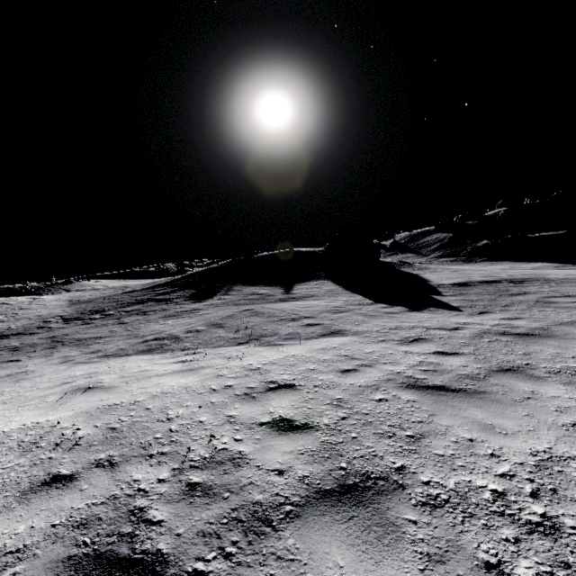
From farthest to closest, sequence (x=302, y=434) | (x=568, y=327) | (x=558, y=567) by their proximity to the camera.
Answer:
(x=568, y=327) > (x=302, y=434) > (x=558, y=567)

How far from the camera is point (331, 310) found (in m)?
11.4

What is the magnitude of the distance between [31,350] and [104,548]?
13.9 meters

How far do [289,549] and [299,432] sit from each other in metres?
1.36

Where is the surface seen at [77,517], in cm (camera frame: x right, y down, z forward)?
(-170, 185, 233)

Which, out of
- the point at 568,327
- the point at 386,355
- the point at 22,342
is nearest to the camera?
the point at 386,355

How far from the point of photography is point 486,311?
962 centimetres

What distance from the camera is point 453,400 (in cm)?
405

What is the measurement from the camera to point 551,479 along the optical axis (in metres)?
2.58

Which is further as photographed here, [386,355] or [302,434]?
[386,355]

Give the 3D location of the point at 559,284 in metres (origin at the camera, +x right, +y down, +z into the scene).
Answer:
(12.70, -0.15, 13.48)

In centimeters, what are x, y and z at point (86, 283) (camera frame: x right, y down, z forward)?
(-3328, -82, 4766)

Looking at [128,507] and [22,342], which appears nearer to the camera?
[128,507]

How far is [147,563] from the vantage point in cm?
196

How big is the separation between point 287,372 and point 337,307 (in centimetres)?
740

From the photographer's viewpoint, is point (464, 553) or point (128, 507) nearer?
point (464, 553)

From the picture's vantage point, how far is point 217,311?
541 inches

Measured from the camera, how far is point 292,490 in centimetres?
256

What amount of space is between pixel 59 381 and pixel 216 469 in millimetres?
5629

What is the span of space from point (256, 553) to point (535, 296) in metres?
13.6

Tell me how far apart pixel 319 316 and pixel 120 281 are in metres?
55.3

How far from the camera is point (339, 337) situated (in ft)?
25.3

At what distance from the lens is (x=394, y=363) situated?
553 cm
